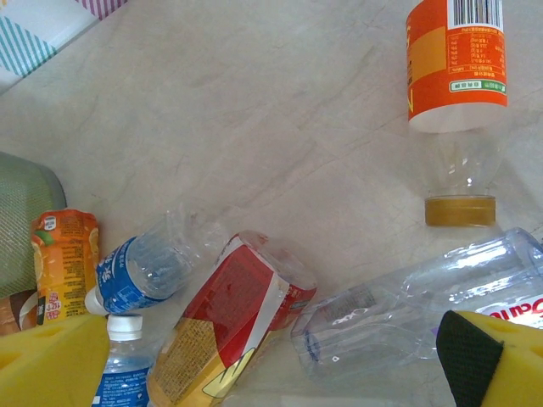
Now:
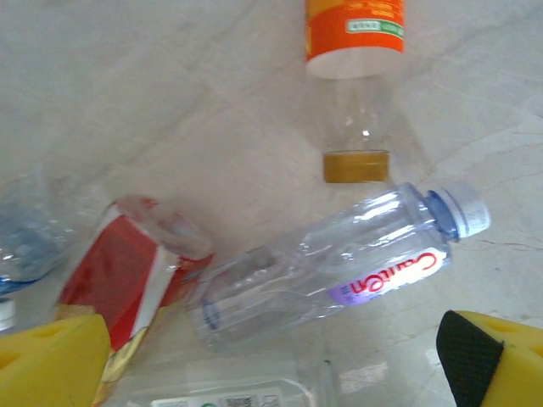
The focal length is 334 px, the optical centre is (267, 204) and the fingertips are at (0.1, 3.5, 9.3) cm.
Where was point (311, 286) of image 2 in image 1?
[416, 323]
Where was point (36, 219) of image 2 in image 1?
[175, 245]
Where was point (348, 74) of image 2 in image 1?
[451, 128]
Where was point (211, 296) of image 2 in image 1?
[314, 326]
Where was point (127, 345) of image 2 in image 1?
[237, 364]
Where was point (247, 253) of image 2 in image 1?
[348, 291]
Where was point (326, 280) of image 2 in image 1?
[431, 318]
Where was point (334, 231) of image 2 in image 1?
[439, 273]
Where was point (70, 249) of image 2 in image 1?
[194, 275]
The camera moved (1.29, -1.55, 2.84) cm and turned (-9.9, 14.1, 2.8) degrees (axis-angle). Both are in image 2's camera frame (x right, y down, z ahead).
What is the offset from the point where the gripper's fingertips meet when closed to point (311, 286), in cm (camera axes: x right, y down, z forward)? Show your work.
In image 1: (416, 323)
Lens distortion: small
With the camera's turn undone = (416, 323) rotated by (9.9, -14.1, -2.8) degrees = (325, 250)
Parallax in y = 250 - 286 = -36 px
Pixels from centre = 250 - 204 = 46 px
Depth = (focal length * move down - pixels from centre * move ahead) / parallax = (334 * (-1.55) - 46 * 2.84) / (-36) = (-517.7 - 130.64) / (-36) = -648.34 / (-36) = 18.0 cm
Right of the camera = (x - centre x) * depth / focal length = (311 - 267) * 18.0 / 334 = 2.4 cm
Down from the camera = (y - centre y) * depth / focal length = (286 - 204) * 18.0 / 334 = 4.4 cm
From the fingertips = (right, down, depth) - fingertips = (2.4, 4.4, 18.0) - (0.1, 3.5, 9.3) = (2.3, 0.9, 8.7) cm
Between the fingers? no
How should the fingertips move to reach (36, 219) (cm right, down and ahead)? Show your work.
In image 1: (175, 245)
Lens distortion: small
With the camera's turn undone = (175, 245) rotated by (9.9, -14.1, -2.8) degrees = (80, 195)
Parallax in x = 80 - 36 = 44 px
Pixels from centre = 80 - 267 = -187 px
Depth = (focal length * move right - pixels from centre * move ahead) / parallax = (334 * 1.29 - (-187) * 2.84) / 44 = (430.86 - (-531.08)) / 44 = 961.94 / 44 = 21.9 cm
Right of the camera ≈ -15.4 cm
Down from the camera ≈ 1.0 cm
From the fingertips = (right, down, depth) - fingertips = (-15.4, 1.0, 21.9) - (0.1, 3.5, 9.3) = (-15.5, -2.5, 12.6) cm
Between the fingers? no
